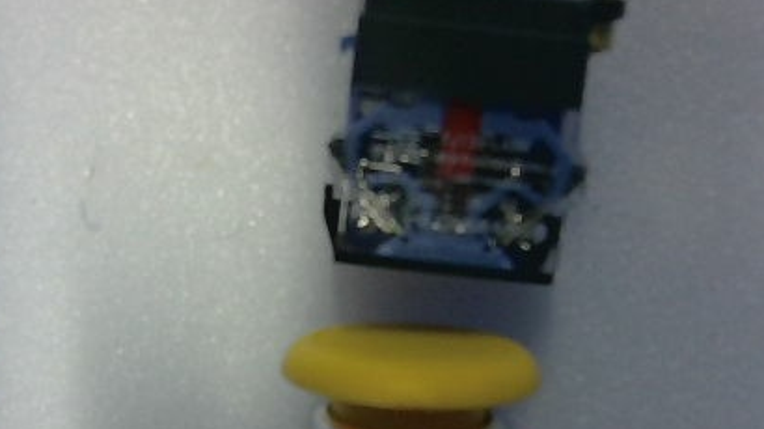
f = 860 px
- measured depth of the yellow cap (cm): 13.6
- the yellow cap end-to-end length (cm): 4.2
